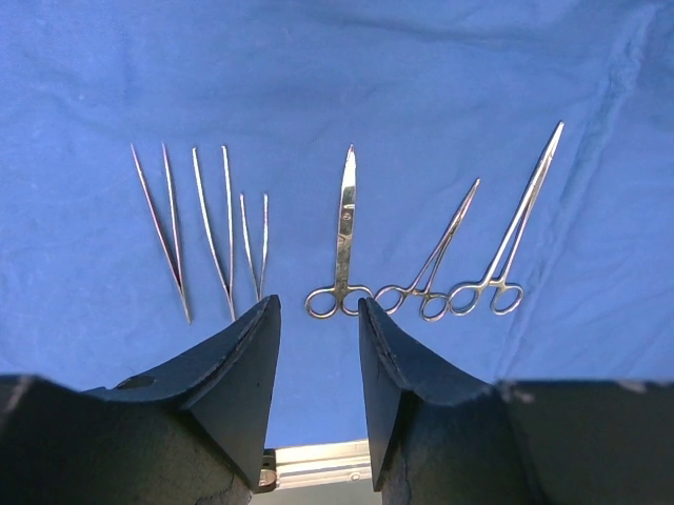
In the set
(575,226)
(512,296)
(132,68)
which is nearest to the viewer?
(132,68)

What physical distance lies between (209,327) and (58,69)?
0.614 ft

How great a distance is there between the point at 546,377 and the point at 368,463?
211 millimetres

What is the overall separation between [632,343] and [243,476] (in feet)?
1.48

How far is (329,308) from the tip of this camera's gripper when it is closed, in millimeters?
174

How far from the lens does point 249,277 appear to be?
294 millimetres

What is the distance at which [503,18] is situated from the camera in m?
0.22

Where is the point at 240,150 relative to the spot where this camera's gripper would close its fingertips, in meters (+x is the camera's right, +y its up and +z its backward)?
(-0.051, 0.080, -0.095)

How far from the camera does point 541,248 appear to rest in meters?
0.32

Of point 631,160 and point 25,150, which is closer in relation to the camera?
point 25,150

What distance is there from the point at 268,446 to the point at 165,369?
36.7 centimetres

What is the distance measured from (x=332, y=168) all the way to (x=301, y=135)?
2.9 cm

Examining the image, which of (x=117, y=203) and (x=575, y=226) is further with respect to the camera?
(x=575, y=226)

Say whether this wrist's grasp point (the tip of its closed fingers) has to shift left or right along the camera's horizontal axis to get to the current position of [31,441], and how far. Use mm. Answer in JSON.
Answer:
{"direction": "left", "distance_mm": 20}

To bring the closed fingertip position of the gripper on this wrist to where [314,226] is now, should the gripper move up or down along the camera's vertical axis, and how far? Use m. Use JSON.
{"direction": "up", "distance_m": 0.038}

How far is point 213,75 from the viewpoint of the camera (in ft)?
0.72

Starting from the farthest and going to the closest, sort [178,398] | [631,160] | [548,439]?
[631,160], [178,398], [548,439]

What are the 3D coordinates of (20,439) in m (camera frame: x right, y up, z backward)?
(-0.025, -0.014, -0.032)

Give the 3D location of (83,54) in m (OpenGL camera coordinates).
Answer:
(-0.126, 0.102, -0.205)

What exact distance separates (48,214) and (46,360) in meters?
0.13

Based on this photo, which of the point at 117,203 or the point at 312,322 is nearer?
the point at 117,203

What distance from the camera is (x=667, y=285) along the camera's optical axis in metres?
0.37

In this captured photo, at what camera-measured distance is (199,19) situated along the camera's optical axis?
205mm

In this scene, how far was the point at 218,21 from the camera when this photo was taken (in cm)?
20.6

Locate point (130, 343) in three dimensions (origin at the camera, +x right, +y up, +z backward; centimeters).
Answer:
(-15.3, -6.5, -30.8)

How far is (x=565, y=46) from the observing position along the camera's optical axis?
23.8 centimetres

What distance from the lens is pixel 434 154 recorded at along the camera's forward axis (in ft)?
0.87
